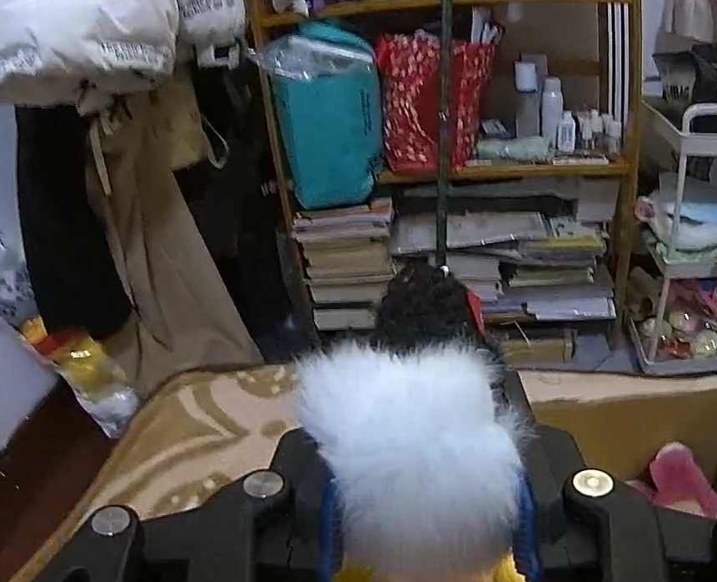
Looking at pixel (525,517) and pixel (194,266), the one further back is pixel (194,266).
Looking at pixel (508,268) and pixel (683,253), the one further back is pixel (508,268).
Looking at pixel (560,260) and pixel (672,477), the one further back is pixel (560,260).
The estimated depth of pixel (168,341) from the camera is 105.7 cm.
